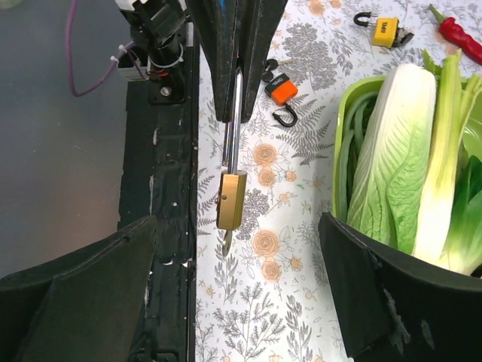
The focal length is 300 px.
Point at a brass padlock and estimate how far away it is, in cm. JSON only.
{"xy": [230, 200], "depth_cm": 13.5}
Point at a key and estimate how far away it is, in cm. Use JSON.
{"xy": [272, 64], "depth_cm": 53.9}
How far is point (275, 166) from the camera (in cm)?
49.2
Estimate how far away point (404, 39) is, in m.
0.523
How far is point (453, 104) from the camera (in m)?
0.395
